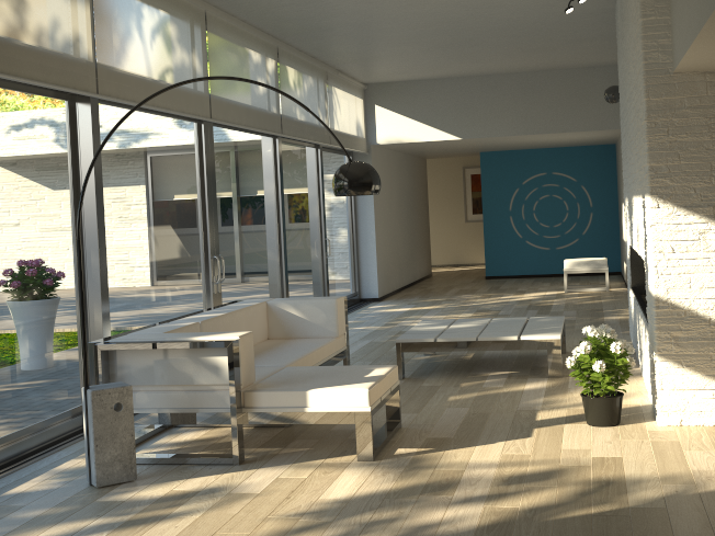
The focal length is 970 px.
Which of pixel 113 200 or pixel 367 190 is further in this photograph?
pixel 113 200

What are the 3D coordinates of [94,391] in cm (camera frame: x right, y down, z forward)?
(-126, 59, 476)

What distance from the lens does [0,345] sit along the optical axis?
537 centimetres

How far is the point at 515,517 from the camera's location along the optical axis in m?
3.98

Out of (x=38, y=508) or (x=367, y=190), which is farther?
(x=367, y=190)

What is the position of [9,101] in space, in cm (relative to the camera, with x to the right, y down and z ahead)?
(-195, -94, 549)

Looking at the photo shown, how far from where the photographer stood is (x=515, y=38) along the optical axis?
1032 centimetres

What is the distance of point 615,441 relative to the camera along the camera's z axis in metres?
5.12

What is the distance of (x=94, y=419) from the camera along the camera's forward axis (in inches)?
188

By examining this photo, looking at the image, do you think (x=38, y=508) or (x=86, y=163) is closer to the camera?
(x=38, y=508)

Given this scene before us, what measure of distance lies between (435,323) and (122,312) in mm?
2741

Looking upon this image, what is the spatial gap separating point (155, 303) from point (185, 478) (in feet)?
7.75

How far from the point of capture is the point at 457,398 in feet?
21.3

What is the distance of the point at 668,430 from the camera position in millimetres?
5298

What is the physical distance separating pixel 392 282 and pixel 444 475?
32.7 feet

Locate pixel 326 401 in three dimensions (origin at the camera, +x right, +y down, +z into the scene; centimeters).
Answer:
(-16, 69, 504)

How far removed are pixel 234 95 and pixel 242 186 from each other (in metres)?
0.84

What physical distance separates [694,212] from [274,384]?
2.48m

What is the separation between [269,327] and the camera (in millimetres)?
7185

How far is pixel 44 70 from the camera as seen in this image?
18.2ft

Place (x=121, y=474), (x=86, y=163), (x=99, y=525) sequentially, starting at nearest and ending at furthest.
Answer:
(x=99, y=525), (x=121, y=474), (x=86, y=163)

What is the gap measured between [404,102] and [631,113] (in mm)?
6801

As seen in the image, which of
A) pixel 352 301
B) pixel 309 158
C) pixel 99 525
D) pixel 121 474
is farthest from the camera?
pixel 352 301
